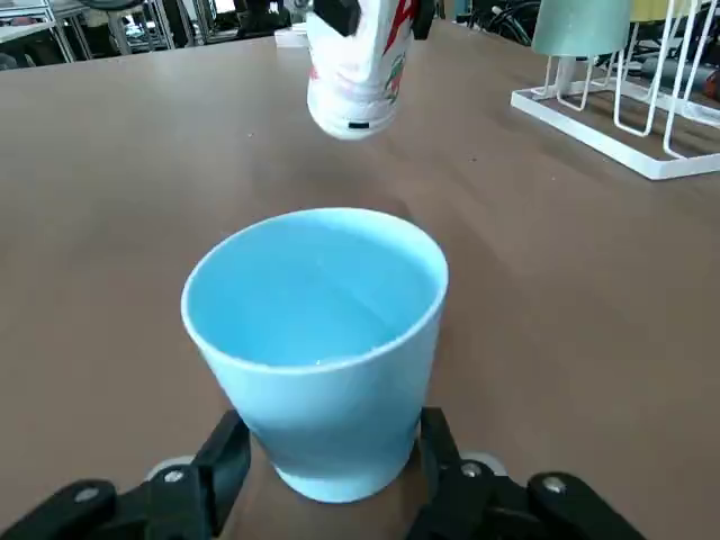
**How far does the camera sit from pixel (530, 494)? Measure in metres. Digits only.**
0.100

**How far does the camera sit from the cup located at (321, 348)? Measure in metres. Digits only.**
0.181

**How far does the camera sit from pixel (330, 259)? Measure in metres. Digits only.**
0.163

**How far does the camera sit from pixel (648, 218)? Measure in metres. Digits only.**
0.289

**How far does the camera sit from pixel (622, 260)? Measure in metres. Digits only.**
0.255

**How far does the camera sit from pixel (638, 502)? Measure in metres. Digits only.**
0.149

